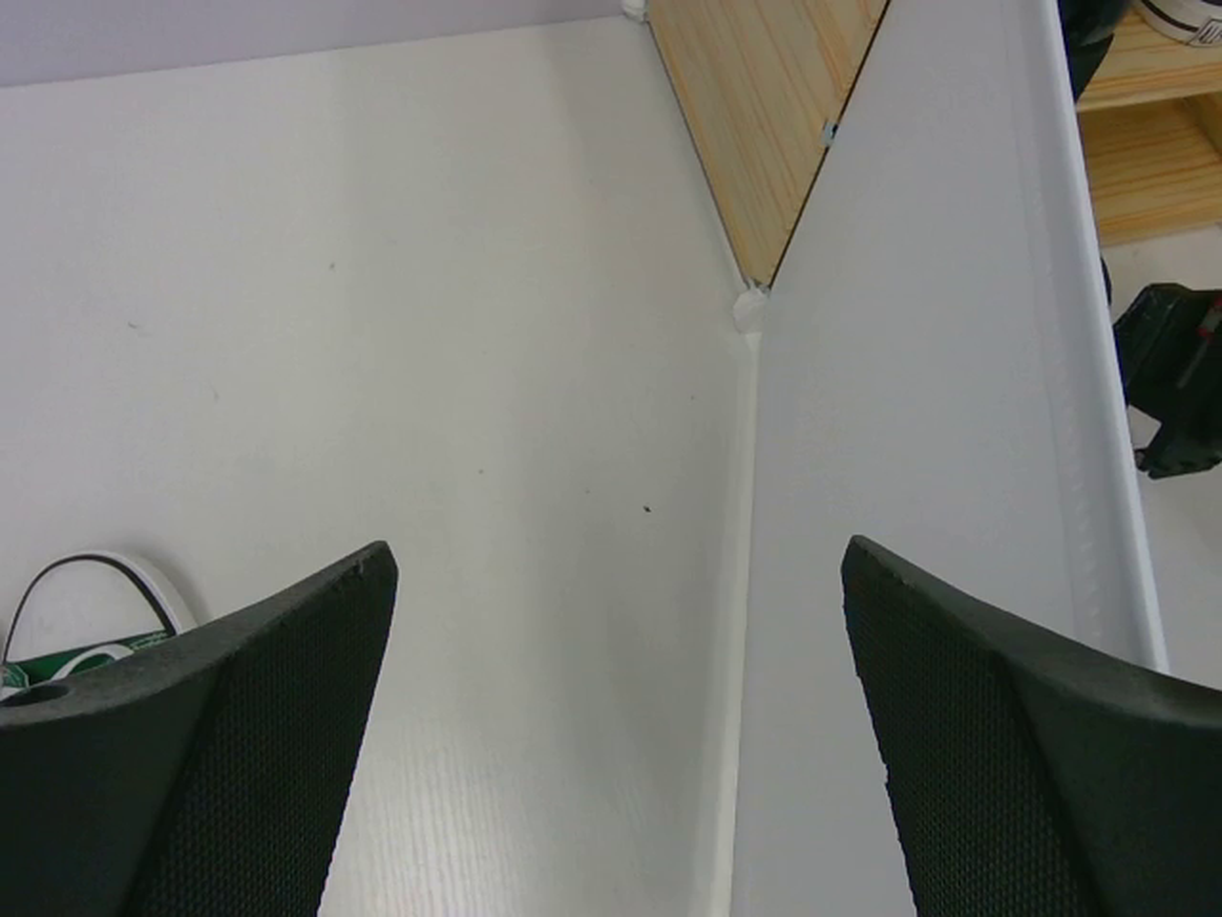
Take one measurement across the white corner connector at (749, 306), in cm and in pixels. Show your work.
Actual size: about 3.1 cm
Opposite edges: (743, 333), (755, 287)
Size in pixels = sqrt((755 - 743)^2 + (333 - 287)^2) = 48 px
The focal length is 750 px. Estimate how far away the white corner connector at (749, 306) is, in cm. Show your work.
Depth = focal length * actual size / size in pixels = 750 * 3.1 / 48 = 48.4 cm
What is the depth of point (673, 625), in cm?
43.3
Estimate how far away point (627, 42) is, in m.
0.60
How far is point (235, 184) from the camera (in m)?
0.52
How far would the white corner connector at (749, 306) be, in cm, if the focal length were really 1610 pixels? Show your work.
Depth = focal length * actual size / size in pixels = 1610 * 3.1 / 48 = 104.0 cm
